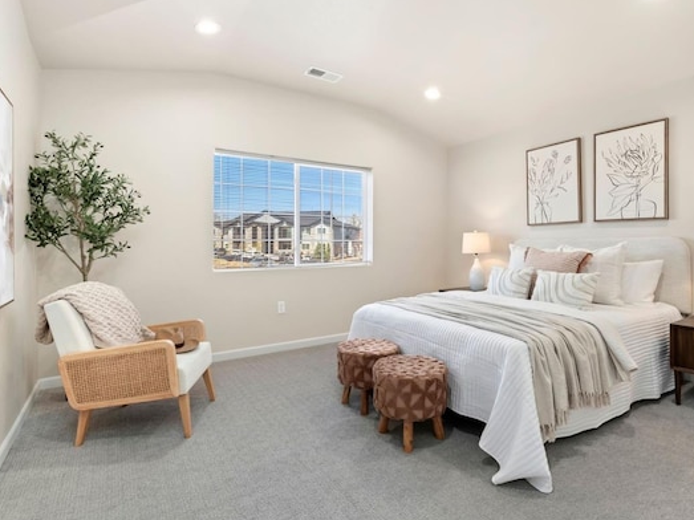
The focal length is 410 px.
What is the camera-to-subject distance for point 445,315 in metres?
2.80

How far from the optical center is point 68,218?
325 centimetres

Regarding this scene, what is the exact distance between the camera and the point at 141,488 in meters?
2.01

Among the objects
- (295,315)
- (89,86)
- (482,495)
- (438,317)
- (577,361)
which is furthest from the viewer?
(295,315)

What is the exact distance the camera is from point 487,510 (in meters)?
1.72

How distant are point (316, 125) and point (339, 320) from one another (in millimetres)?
2193

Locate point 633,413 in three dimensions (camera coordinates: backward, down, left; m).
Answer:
(-2.60, 1.01, -1.89)

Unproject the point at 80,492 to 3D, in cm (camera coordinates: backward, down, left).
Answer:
(-200, 107, 122)

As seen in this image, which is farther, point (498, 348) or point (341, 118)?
point (341, 118)

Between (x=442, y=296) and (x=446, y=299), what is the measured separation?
0.23m

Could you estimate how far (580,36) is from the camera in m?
2.92

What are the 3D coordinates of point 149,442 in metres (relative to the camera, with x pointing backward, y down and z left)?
(-2.47, 1.05, 1.13)

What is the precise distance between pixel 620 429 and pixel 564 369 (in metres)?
0.67

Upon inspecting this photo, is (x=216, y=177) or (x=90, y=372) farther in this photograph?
(x=216, y=177)

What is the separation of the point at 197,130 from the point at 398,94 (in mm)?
2062

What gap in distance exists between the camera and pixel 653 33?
9.05 ft

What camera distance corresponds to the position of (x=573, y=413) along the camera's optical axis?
2244 mm

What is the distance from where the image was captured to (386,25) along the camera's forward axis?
10.2ft

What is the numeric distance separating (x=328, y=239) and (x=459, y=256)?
5.86ft

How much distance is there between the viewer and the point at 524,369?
1.98 meters

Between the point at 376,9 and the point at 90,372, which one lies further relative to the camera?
the point at 376,9

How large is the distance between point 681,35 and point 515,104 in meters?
1.51

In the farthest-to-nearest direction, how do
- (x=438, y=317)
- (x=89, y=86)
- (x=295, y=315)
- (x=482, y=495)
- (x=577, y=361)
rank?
(x=295, y=315) → (x=89, y=86) → (x=438, y=317) → (x=577, y=361) → (x=482, y=495)
